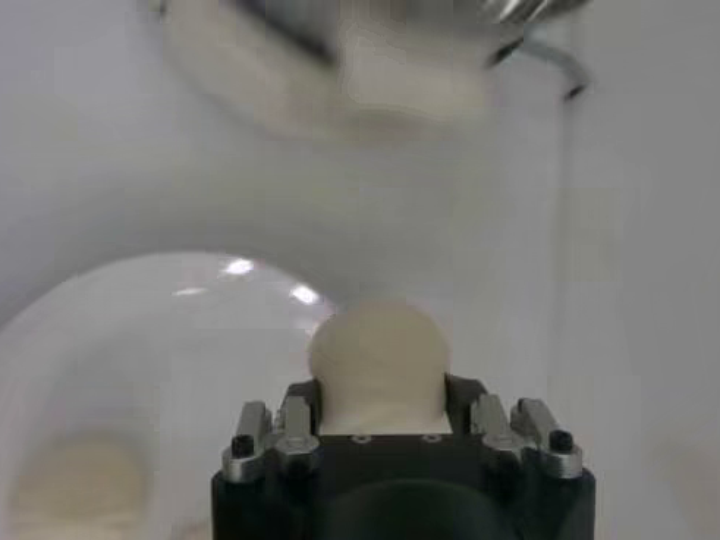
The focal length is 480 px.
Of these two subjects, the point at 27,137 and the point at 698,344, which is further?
the point at 698,344

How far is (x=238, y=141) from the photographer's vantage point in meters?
0.39

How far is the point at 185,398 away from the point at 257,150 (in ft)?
0.66

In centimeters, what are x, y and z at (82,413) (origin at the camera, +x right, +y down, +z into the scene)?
(-19.2, 9.9, 33.2)

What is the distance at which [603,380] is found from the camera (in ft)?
1.77

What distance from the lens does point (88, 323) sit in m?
0.33

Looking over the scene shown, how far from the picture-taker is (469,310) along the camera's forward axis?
1.553ft

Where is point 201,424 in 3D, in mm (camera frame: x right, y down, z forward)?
(-120, 117, 363)

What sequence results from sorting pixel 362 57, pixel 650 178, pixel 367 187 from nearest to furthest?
pixel 362 57 → pixel 367 187 → pixel 650 178

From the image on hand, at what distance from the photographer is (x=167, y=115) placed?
370 mm

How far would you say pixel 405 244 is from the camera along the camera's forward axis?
44.8cm

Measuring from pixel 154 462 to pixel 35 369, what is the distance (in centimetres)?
10.4

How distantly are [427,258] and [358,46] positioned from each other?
26.4cm

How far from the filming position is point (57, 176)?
33.8cm

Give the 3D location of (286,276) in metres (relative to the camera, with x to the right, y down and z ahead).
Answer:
(-0.057, 0.005, 0.378)

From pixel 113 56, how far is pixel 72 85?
3.7 centimetres

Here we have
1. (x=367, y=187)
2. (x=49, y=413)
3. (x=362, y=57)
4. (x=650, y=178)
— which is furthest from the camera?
(x=650, y=178)

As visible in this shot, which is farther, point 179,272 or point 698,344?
point 698,344

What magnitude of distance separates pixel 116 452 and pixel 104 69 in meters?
0.28

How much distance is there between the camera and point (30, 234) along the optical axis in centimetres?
33.0

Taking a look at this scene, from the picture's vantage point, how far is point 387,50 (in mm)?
221

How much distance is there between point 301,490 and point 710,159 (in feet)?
2.38

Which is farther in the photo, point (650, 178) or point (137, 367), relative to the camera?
point (650, 178)
